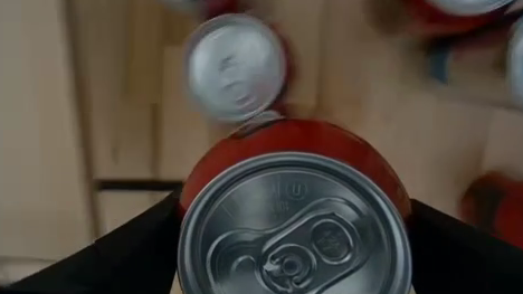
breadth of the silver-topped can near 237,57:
53 millimeters.
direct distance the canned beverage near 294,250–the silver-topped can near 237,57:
129 millimeters.
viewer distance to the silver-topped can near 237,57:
186 millimeters.
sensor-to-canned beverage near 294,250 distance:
81 millimeters.
